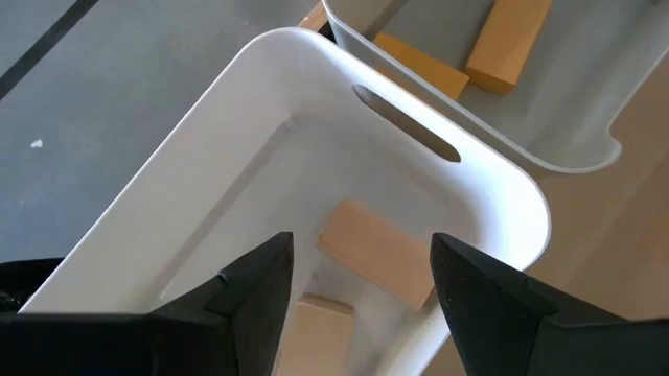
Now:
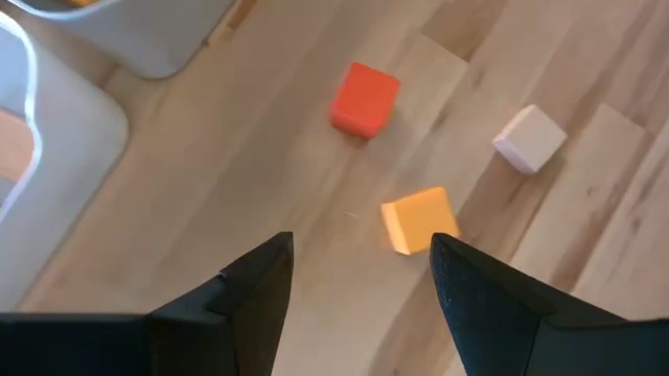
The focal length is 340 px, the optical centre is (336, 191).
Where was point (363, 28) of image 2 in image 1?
out of view
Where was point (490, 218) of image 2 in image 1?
out of view
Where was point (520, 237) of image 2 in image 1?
out of view
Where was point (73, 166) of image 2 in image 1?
hidden
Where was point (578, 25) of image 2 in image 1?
out of view
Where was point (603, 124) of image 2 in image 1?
out of view
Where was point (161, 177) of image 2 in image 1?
hidden
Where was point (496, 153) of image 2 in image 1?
out of view
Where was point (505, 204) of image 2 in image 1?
out of view
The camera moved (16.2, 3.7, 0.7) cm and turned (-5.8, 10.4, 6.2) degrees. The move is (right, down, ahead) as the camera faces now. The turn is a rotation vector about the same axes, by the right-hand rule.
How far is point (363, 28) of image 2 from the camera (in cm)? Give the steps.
Match in image 1: out of view, so can't triangulate
Estimated depth ≈ 21.9 cm
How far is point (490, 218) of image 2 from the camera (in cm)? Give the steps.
Match in image 1: out of view, so can't triangulate
Estimated depth ≈ 21.5 cm
